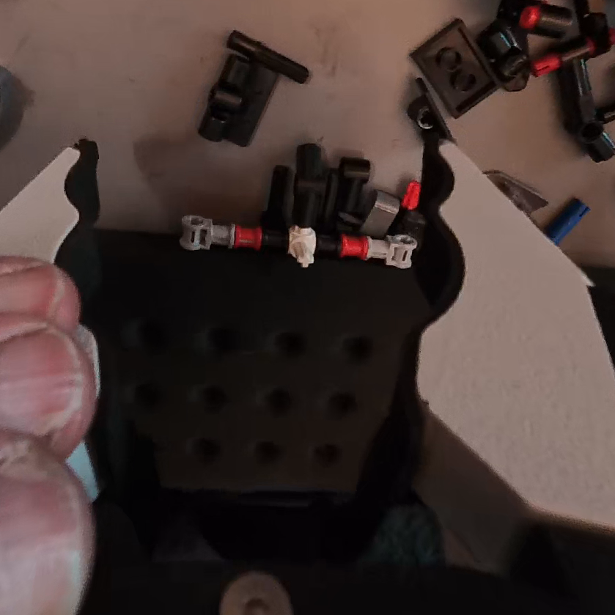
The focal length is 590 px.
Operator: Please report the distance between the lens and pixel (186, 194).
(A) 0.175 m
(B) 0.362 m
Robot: A
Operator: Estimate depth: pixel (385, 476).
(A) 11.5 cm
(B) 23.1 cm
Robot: B
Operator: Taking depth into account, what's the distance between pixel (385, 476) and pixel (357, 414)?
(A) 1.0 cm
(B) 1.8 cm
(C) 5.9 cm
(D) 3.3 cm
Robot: D
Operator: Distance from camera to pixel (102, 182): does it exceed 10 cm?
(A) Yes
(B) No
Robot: A
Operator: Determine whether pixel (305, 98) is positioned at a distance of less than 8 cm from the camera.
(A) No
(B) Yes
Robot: A
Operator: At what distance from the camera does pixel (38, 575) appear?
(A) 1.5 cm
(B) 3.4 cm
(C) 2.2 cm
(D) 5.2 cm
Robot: D
